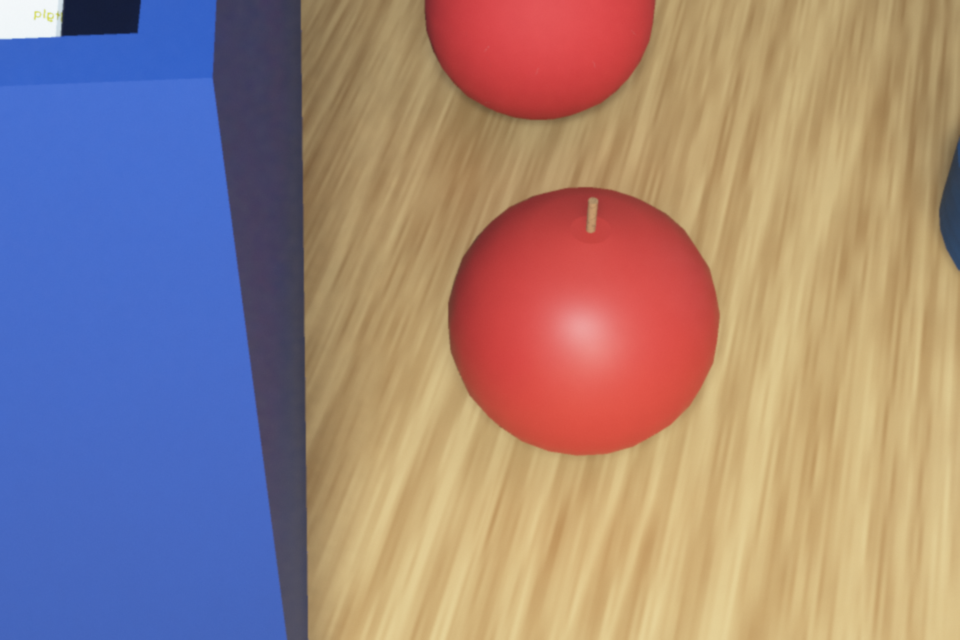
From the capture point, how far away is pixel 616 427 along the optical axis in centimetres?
42.7

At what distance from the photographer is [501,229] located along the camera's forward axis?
0.435m

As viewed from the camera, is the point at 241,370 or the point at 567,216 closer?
the point at 241,370

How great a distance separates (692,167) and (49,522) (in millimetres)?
307

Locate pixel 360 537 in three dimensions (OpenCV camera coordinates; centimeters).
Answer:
(-3.2, 5.9, 44.2)

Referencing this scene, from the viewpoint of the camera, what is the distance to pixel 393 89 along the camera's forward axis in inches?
22.66

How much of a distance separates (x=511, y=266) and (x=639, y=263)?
1.31 inches

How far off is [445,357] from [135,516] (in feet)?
0.655

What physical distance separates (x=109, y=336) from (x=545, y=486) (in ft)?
0.697

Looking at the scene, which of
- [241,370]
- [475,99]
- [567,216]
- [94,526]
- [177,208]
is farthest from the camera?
[475,99]

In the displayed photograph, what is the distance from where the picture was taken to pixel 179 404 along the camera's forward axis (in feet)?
0.903

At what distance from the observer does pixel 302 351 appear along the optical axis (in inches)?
18.56

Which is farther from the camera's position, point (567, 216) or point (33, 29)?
point (567, 216)

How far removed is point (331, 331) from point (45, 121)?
267 millimetres

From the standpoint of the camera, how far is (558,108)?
538mm

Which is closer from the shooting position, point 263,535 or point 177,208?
point 177,208

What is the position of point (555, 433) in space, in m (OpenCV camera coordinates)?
(0.020, 0.030, 0.430)

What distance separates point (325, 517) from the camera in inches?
17.56

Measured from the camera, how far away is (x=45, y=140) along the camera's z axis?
0.760ft

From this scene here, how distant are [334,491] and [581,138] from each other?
0.171m

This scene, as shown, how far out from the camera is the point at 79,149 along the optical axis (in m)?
0.233

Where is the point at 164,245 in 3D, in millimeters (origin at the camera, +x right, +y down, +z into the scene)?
(-48, -11, 248)

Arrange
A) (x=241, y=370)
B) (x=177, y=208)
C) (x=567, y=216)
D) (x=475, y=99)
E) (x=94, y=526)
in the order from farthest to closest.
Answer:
1. (x=475, y=99)
2. (x=567, y=216)
3. (x=94, y=526)
4. (x=241, y=370)
5. (x=177, y=208)
